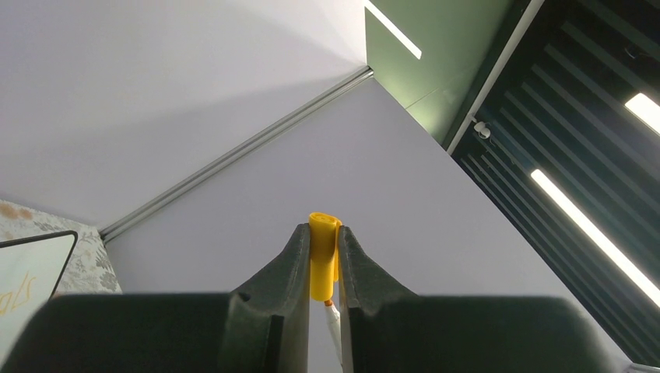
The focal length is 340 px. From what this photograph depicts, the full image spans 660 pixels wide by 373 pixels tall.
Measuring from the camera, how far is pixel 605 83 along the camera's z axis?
1704mm

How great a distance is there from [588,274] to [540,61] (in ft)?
5.797

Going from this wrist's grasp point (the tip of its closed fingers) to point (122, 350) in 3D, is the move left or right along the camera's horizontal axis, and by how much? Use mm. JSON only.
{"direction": "left", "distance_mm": 17}

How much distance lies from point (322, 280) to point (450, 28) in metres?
1.841

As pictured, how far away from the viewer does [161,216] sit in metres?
0.985

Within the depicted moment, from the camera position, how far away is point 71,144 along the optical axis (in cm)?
67.7

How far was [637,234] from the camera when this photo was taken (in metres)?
2.051

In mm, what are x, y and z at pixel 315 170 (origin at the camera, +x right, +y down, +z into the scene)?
(-48, -58, 995)

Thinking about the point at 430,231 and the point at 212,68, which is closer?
the point at 212,68

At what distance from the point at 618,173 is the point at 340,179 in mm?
1912

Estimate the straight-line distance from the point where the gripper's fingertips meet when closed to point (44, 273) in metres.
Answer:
0.503

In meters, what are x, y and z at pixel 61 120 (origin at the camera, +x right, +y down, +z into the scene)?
(-0.509, -0.132, 0.624)

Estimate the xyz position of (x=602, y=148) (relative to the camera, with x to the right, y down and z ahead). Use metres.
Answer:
(1.582, -0.242, 1.935)

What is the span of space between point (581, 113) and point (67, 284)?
241.5cm

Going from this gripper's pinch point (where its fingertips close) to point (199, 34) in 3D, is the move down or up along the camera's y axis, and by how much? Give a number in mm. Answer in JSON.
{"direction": "up", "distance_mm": 323}

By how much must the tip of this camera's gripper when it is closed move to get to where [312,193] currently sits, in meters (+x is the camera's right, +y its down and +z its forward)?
(-0.054, -0.010, 0.824)

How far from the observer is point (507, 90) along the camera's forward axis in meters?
2.295

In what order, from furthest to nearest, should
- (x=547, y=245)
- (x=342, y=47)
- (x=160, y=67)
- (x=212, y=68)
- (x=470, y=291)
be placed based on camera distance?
(x=547, y=245) > (x=342, y=47) > (x=470, y=291) > (x=212, y=68) > (x=160, y=67)

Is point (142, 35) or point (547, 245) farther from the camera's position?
point (547, 245)

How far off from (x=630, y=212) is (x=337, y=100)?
207.8 centimetres

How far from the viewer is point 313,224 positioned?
136 mm

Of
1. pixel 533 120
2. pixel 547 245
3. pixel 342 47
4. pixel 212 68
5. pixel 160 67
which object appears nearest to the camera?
pixel 160 67

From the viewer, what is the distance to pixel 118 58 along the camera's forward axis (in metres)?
0.595

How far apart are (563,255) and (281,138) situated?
278.8 cm

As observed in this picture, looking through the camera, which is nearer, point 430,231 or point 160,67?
point 160,67

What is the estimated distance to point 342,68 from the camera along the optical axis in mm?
1005

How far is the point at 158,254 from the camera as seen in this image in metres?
0.947
